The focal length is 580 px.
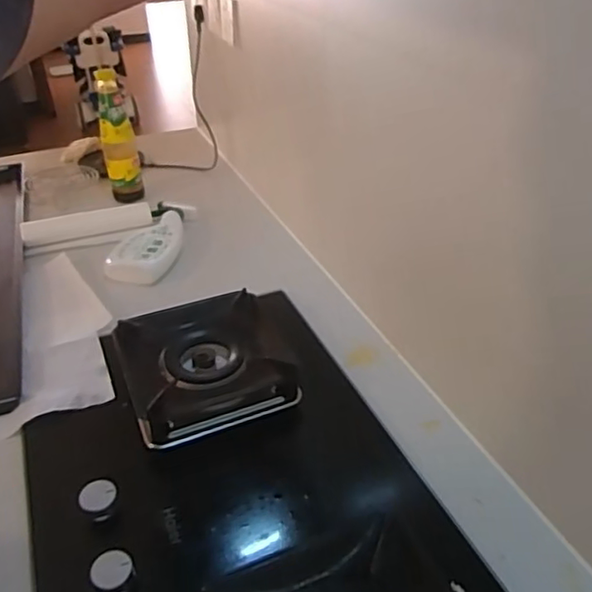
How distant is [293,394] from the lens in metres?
0.750

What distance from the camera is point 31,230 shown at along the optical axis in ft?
3.402

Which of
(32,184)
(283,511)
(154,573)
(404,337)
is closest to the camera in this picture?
(154,573)

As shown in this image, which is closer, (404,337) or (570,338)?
(570,338)

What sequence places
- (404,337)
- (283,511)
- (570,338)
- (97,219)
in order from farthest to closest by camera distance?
1. (97,219)
2. (404,337)
3. (570,338)
4. (283,511)

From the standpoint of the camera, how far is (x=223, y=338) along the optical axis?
2.626 ft

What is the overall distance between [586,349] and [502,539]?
29.6cm

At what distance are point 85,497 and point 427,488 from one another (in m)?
0.359

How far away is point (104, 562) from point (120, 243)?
627 mm

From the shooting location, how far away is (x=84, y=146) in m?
1.369

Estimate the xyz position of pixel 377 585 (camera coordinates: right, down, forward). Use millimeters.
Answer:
(71, 253, 505)

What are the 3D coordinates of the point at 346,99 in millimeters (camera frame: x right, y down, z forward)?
(91, -356, 1049)

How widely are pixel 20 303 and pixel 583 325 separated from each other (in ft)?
2.792

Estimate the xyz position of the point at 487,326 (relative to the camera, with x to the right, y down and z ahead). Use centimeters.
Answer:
(27.7, 4.4, 84.0)

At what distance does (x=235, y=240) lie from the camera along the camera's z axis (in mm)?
1154

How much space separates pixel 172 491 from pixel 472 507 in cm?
32.8

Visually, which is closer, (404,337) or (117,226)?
(404,337)

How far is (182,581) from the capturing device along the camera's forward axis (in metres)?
0.549

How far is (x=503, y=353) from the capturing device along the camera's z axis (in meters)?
0.808

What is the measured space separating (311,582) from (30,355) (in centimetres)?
50.7

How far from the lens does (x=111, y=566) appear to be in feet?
1.717

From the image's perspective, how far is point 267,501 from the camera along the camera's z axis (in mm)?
640

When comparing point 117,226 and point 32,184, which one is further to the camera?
point 32,184
